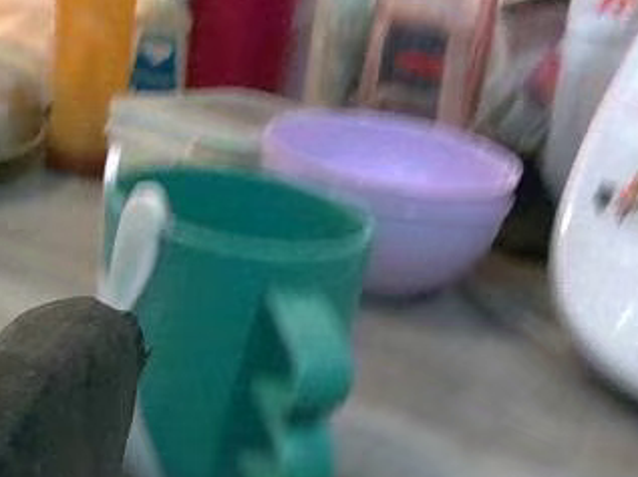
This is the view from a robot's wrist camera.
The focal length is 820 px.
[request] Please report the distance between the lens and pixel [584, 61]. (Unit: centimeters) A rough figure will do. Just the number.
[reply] 55
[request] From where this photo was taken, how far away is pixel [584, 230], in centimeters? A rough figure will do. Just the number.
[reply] 38
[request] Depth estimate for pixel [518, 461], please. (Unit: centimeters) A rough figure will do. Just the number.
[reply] 30
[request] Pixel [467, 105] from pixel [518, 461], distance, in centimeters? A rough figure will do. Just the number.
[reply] 29
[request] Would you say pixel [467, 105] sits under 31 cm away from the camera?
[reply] no
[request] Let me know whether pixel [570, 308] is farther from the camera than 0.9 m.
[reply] no
